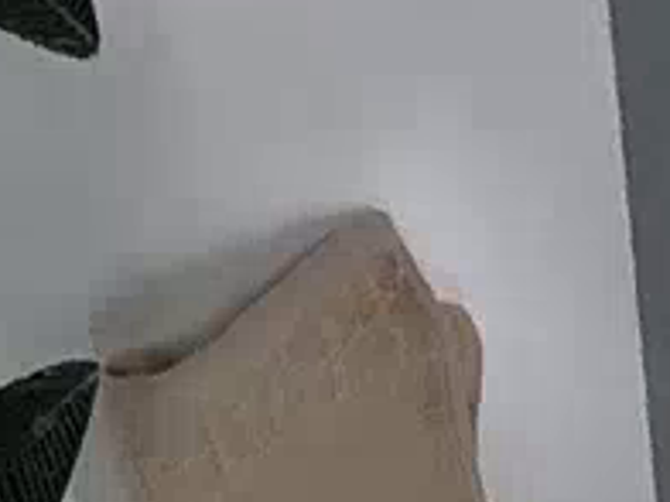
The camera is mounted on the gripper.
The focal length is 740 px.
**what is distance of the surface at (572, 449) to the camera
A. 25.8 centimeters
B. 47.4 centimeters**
B. 47.4 centimeters

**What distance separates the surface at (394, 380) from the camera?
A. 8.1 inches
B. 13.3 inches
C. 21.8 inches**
B. 13.3 inches

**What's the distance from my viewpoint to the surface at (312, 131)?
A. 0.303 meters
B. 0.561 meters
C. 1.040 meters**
A. 0.303 meters

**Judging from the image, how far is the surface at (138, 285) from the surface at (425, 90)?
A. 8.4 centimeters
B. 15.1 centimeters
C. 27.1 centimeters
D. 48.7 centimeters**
B. 15.1 centimeters

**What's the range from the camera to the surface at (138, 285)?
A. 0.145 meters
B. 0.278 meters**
B. 0.278 meters

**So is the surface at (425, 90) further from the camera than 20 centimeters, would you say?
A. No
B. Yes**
B. Yes

